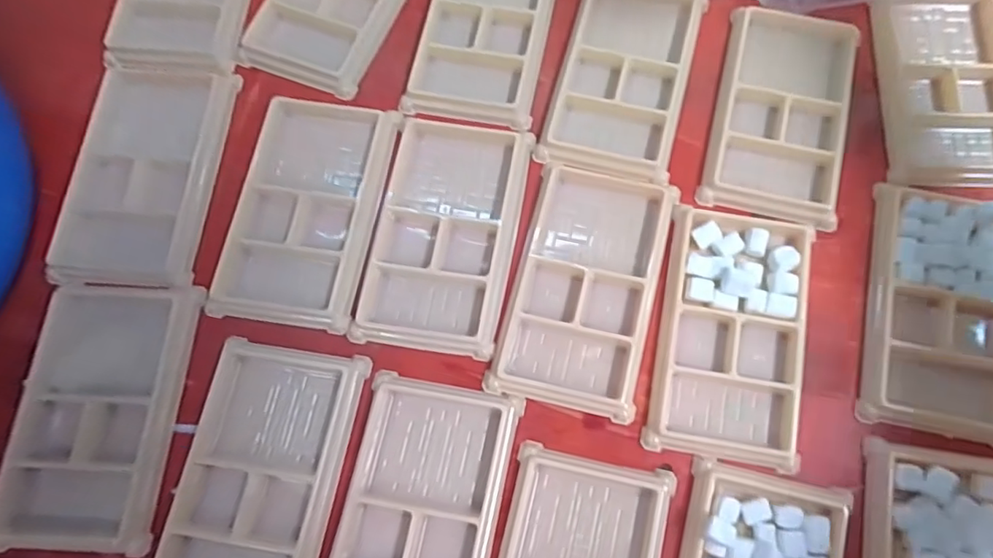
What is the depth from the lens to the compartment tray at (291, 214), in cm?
33.5
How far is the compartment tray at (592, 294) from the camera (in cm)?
32.2
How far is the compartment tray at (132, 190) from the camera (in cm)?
33.4
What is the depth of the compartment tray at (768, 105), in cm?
34.4
